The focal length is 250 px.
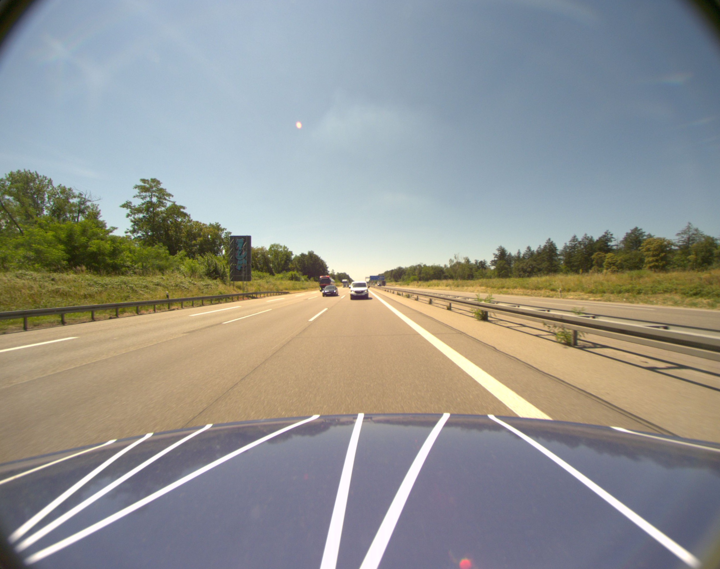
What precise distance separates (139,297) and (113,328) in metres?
9.03

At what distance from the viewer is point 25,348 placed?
301 inches

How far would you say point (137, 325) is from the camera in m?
12.0

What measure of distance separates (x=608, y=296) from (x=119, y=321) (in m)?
40.0

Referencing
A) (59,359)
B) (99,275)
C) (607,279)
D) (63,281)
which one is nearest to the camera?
(59,359)

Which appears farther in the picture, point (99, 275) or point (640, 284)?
point (640, 284)

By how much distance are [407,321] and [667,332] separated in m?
8.59

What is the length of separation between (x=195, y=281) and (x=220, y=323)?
20753 millimetres

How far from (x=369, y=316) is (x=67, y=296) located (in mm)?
17914

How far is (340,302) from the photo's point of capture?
22621 millimetres

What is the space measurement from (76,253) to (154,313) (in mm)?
11271

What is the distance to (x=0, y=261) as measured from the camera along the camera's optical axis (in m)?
17.0

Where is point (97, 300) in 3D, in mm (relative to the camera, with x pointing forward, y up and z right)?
(15728, -797, -16407)

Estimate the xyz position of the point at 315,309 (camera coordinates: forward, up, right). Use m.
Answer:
(16.67, -1.46, -3.06)

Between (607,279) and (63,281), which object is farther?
(607,279)

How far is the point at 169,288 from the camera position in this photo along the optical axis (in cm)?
2280

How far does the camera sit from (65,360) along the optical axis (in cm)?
626

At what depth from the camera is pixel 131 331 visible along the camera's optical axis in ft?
34.1

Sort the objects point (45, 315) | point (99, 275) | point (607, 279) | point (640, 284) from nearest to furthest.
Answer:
point (45, 315)
point (99, 275)
point (640, 284)
point (607, 279)

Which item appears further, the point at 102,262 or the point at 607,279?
the point at 607,279

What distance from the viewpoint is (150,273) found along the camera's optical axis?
27.0 m

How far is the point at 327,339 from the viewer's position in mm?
7672

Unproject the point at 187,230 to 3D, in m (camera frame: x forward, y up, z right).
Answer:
(59.43, 13.25, -41.00)
